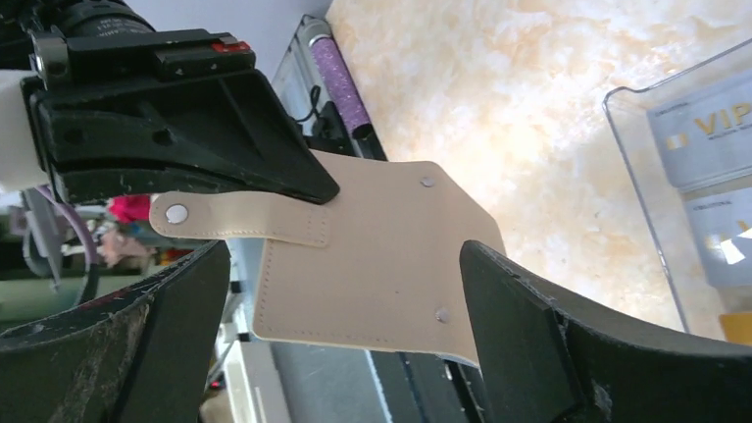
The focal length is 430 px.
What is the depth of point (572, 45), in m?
0.349
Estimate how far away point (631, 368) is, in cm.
6.1
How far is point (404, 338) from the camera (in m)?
0.171
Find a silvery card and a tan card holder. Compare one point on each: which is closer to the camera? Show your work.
Silvery card: pixel (712, 126), depth ≈ 25.5 cm
Tan card holder: pixel (360, 286), depth ≈ 18.0 cm
Comparison: 18.0 < 25.5
Closer: tan card holder
